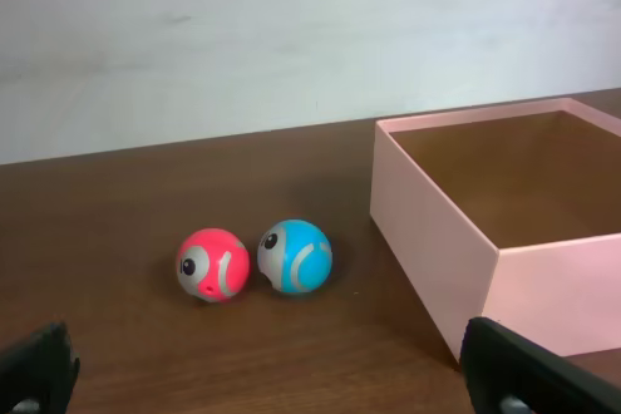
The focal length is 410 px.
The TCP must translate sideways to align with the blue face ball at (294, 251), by 0.016 meters to the right.
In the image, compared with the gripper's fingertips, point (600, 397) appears lower.
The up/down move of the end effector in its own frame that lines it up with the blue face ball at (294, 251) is 0.096 meters down.
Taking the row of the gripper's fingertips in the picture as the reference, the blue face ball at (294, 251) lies above it.
